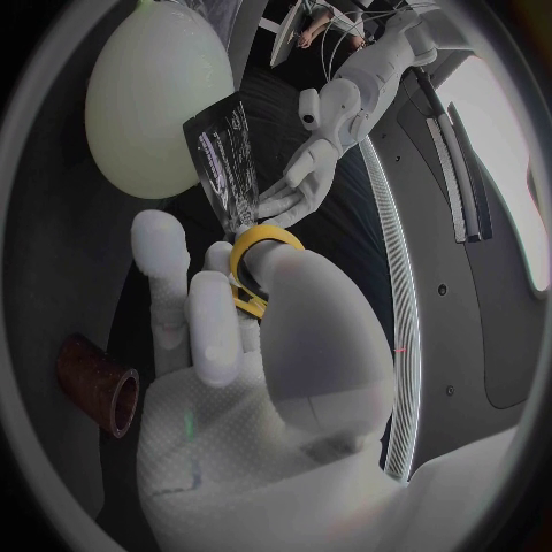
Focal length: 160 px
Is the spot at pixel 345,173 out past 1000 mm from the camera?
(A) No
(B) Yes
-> B
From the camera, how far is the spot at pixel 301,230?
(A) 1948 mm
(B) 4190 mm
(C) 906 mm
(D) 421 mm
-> C
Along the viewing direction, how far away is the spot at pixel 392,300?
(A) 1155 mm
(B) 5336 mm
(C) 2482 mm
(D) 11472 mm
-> A
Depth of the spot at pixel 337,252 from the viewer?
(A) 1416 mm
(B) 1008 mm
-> B
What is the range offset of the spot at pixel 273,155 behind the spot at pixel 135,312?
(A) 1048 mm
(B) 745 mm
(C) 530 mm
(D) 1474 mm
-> C
